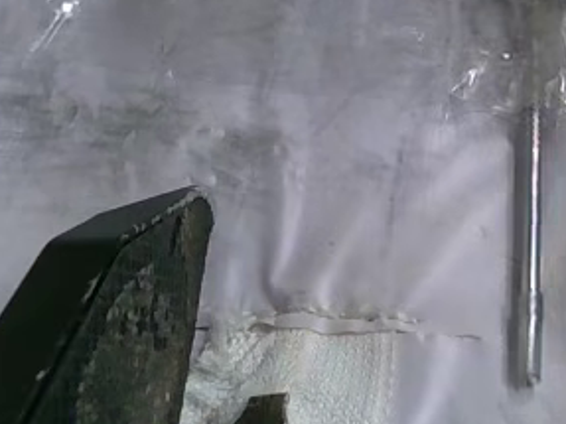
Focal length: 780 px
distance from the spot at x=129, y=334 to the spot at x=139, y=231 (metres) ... 0.01
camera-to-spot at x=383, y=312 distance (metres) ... 0.09
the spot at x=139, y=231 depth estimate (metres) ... 0.08
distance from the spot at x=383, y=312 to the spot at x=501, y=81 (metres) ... 0.04
